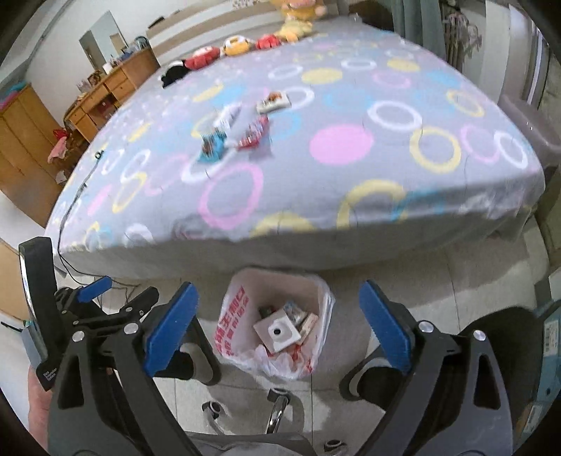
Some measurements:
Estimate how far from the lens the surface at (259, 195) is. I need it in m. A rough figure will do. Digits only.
0.29
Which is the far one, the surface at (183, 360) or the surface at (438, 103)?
surface at (183, 360)
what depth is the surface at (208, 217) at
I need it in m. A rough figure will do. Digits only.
0.30
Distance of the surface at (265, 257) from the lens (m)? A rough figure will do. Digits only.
0.39
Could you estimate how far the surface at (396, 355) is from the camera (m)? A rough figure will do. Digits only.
0.07
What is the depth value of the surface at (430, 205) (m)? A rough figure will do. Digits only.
0.25
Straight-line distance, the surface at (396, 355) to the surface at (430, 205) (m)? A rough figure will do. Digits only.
0.25
